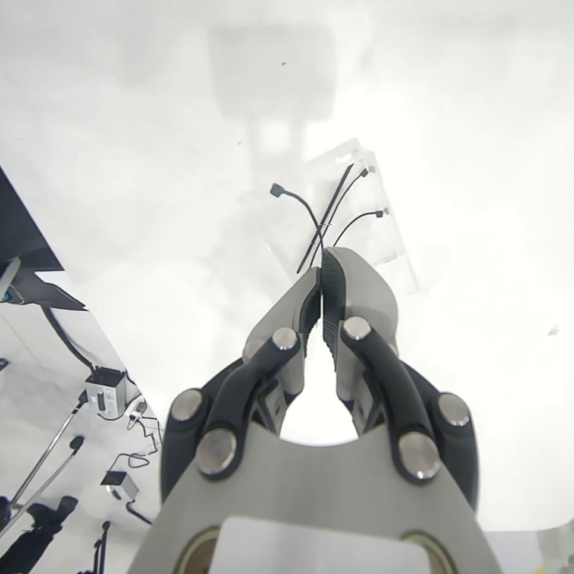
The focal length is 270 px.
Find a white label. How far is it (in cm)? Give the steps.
Position in the image: (261, 558)
Opposite edges: (213, 557), (427, 557)
Apparent size = 427 − 213 = 214 px
Physical size ≈ 3.6 cm
Distance from the camera = focal length × physical size ÷ apparent size = 270 × 3.6 ÷ 214 = 4.5 cm
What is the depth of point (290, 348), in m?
0.08
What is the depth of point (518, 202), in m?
0.18
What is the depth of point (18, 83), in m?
0.15
